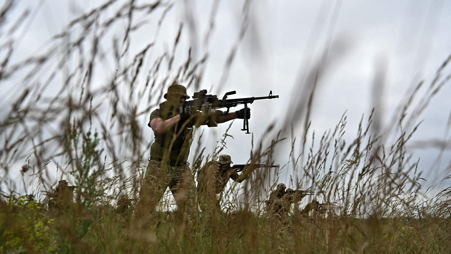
I'm about to grab the camouflage trousers near column 162, row 182. How wide is it?
1) 0.51 metres
2) 0.77 metres
Answer: 1
